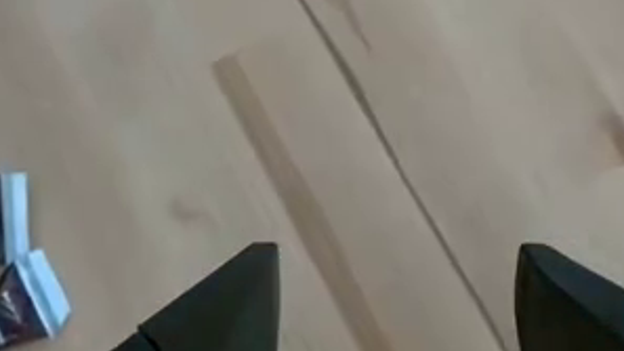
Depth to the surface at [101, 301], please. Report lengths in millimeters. About 246 millimeters.
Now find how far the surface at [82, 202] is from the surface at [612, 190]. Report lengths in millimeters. My estimate is 197 millimeters.
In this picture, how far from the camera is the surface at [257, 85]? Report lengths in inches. That's 10 inches.
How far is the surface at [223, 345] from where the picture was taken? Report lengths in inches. It's 3 inches away.
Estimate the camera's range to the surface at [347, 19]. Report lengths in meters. Roughly 0.27 meters from the viewpoint.
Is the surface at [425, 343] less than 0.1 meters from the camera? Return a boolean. False
